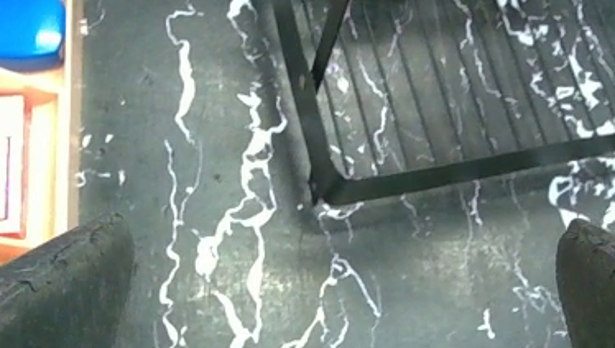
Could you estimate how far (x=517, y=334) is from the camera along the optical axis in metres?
0.399

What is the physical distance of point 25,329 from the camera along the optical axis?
0.345ft

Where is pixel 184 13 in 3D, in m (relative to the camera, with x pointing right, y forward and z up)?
(-0.073, 0.431, 0.097)

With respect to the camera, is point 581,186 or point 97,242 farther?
point 581,186

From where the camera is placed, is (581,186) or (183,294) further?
(581,186)

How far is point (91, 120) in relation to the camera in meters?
0.401

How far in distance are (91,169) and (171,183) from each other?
4.3 centimetres

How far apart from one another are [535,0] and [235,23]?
0.205m

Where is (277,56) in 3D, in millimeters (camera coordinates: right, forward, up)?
(-18, 431, 71)

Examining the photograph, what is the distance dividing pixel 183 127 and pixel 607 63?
0.284m

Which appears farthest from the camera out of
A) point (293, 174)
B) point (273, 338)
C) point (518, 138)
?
point (518, 138)

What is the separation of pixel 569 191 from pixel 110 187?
0.890 ft

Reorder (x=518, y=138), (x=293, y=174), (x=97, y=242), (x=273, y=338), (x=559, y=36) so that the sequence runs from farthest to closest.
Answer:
(x=559, y=36) → (x=518, y=138) → (x=293, y=174) → (x=273, y=338) → (x=97, y=242)

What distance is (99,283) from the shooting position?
0.133 metres

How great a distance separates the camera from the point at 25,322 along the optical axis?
105 millimetres

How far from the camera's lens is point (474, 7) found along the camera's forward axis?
465mm

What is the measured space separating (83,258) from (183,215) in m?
0.268

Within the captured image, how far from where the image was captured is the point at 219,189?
400 mm

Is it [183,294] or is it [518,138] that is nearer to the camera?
[183,294]

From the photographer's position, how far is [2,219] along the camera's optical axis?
337 mm

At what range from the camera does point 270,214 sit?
400 mm

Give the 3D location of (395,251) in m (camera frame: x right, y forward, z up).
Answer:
(0.050, 0.404, -0.044)
